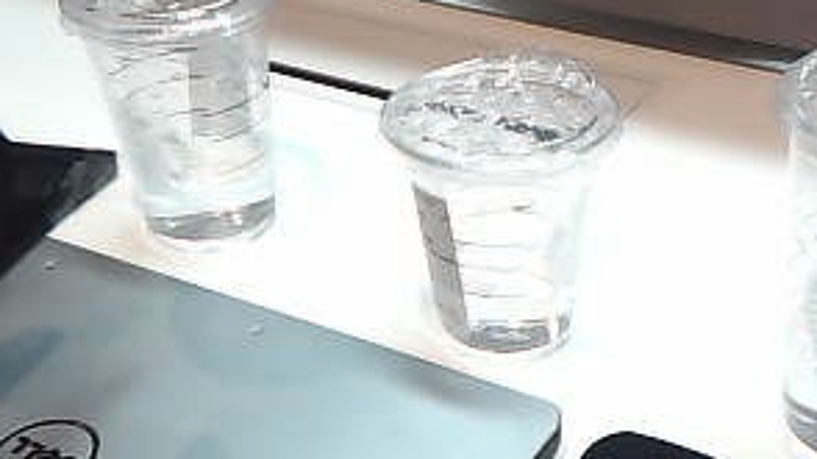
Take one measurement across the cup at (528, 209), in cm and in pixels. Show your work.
Real span ≈ 12.1 cm
Edges: (482, 58), (566, 332)
Apparent span = √((566 - 482)² + (332 - 58)²) = 287 px
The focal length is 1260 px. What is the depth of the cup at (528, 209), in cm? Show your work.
Distance = focal length × real span / apparent span = 1260 × 12.1 / 287 = 53.1 cm
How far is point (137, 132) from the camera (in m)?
0.582
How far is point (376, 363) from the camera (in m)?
0.510
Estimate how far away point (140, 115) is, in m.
0.574
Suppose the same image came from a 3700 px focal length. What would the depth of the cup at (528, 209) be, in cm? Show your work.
Distance = focal length × real span / apparent span = 3700 × 12.1 / 287 = 156.0 cm
